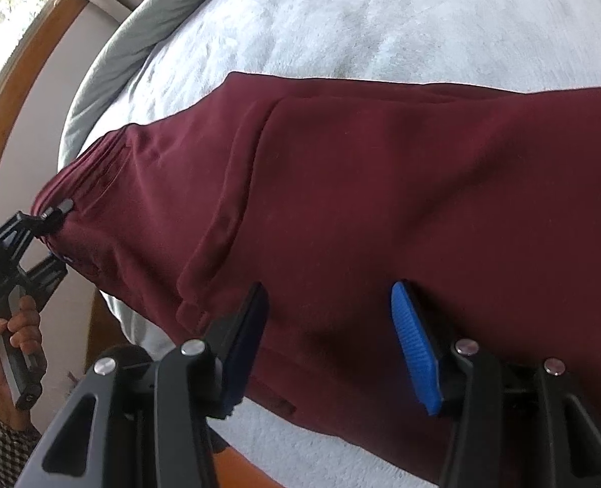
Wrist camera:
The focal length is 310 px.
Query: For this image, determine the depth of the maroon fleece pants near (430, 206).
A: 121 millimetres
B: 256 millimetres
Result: A
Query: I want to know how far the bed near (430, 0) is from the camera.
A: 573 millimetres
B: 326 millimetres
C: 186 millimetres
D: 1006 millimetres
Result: C
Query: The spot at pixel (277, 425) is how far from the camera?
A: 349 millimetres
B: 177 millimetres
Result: B
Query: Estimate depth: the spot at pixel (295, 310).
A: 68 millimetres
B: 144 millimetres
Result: B
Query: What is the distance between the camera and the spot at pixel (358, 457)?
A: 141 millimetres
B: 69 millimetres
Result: A
